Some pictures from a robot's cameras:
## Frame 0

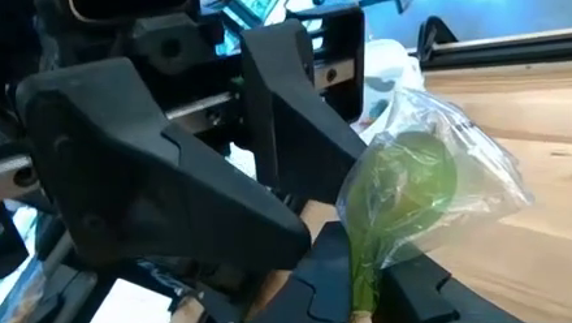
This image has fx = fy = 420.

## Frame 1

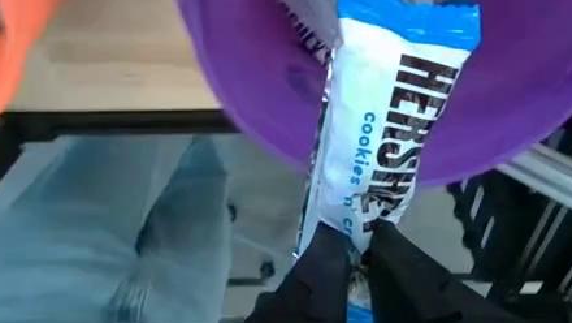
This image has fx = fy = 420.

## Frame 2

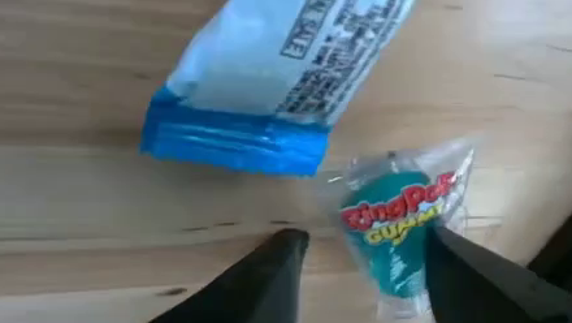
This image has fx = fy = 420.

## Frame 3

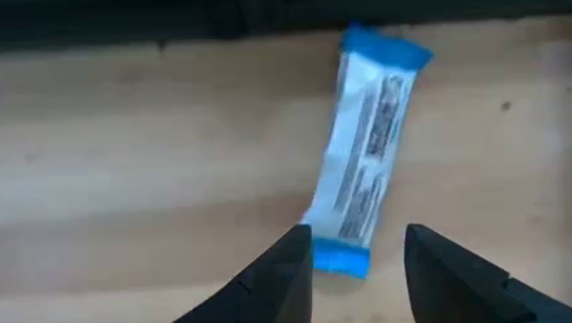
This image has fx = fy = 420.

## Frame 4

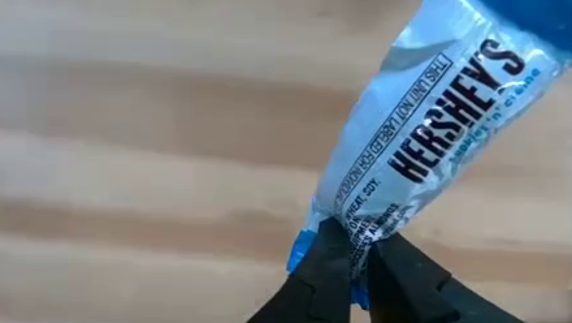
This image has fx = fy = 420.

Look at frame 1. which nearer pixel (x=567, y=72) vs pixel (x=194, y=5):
pixel (x=194, y=5)
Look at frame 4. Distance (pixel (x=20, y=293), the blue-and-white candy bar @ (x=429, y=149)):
18.5 cm
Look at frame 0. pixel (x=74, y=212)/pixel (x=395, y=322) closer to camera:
pixel (x=395, y=322)
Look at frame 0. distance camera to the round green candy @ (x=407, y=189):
8.8 cm
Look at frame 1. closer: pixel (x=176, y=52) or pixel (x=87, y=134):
pixel (x=176, y=52)
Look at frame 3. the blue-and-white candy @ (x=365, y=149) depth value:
15.7 cm
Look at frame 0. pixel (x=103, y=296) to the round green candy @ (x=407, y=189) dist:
101.2 cm
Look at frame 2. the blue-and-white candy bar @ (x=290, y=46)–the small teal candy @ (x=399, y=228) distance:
5.3 cm
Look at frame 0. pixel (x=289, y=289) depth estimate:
7.0 cm
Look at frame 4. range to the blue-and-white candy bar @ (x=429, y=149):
8.2 cm
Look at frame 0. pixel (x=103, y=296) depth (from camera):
96.0 cm
